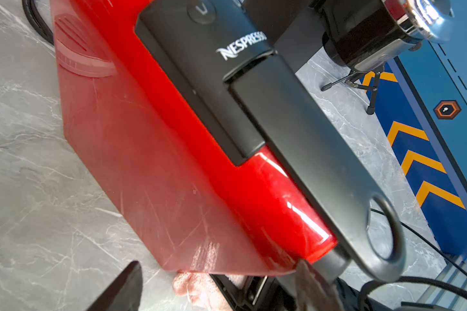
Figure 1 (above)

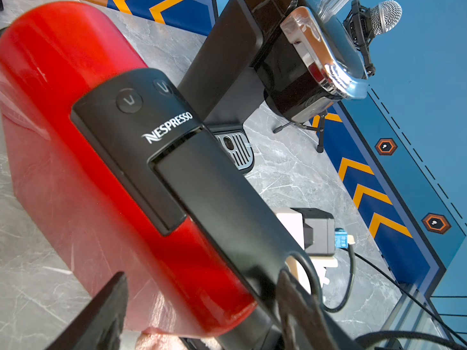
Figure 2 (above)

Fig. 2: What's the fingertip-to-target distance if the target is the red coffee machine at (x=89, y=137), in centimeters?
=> 8.0 cm
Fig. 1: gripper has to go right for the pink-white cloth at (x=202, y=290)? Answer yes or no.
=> No
